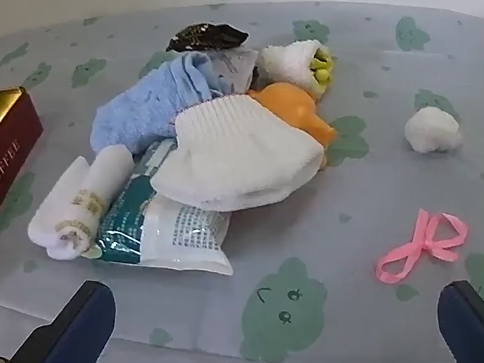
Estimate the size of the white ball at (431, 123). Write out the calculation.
Real size ~ 3.5 cm
Endpoints: (430, 105), (435, 152)
Size in pixels = sqrt((435 - 430)**2 + (152 - 105)**2) = 47 px
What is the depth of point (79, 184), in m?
0.230
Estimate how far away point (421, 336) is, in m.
0.183
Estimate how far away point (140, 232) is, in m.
0.202
